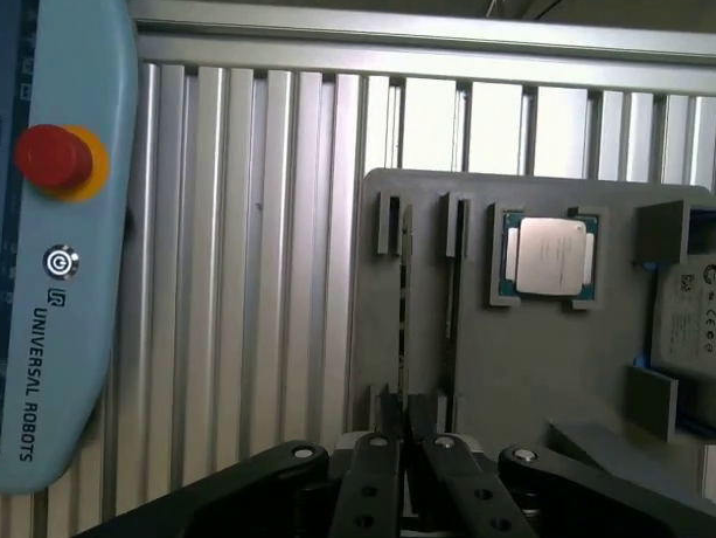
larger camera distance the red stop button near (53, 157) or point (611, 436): point (611, 436)
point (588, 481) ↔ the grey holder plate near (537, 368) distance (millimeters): 186
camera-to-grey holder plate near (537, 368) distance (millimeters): 266
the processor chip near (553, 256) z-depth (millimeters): 252
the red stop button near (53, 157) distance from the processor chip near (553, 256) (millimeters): 254
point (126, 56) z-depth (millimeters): 231
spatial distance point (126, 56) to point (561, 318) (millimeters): 273
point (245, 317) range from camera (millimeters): 274
